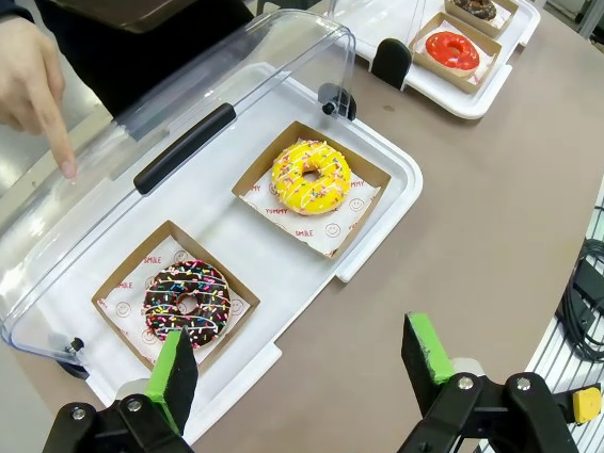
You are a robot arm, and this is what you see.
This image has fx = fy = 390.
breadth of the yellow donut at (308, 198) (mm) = 91
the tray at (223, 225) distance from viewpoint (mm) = 450
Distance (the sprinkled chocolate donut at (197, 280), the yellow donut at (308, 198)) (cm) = 15
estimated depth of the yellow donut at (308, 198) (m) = 0.43
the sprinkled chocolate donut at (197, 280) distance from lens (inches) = 15
